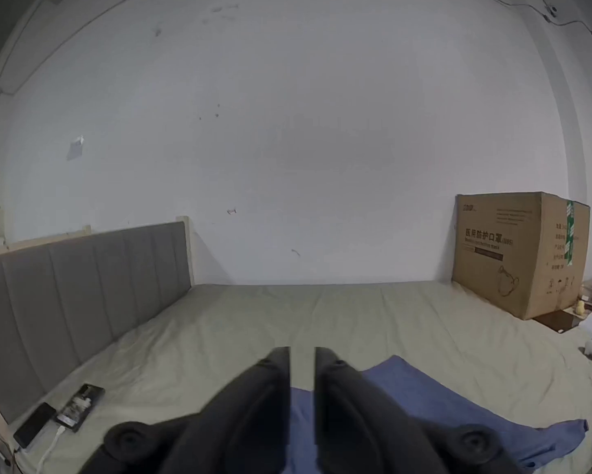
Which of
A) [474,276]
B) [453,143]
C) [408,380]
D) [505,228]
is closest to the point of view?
[408,380]

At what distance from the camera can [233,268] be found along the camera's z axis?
122.3 cm

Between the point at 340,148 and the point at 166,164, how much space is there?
0.982 metres

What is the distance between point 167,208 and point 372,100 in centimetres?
129.0

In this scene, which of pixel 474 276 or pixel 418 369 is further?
pixel 474 276

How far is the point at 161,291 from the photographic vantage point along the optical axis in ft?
2.893

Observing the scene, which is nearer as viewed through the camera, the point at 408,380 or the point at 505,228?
the point at 408,380

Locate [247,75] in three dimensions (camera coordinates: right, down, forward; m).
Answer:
(-0.277, -0.916, 1.097)

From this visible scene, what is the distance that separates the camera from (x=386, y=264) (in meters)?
1.177

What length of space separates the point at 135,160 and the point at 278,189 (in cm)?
94.7

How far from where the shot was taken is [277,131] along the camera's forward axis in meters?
1.131

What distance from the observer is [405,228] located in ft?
3.781

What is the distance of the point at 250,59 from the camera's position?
108.4 centimetres

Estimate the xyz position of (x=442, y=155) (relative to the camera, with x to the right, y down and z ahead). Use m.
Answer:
(0.812, -0.472, 1.081)

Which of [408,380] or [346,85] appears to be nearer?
[408,380]

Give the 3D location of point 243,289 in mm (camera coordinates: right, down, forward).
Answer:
(-262, 263, 1119)

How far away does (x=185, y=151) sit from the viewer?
1.167 metres

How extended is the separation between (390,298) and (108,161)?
6.203ft

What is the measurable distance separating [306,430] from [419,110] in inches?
57.26

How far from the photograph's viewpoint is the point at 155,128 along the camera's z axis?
1159 millimetres

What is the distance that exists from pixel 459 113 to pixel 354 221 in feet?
3.110

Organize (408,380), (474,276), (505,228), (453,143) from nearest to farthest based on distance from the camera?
(408,380) < (505,228) < (474,276) < (453,143)

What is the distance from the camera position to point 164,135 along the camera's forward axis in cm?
116.2
